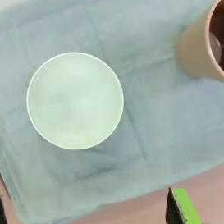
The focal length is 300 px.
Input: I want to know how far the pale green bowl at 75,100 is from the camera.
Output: 393 millimetres
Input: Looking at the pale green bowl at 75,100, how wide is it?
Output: 120 millimetres
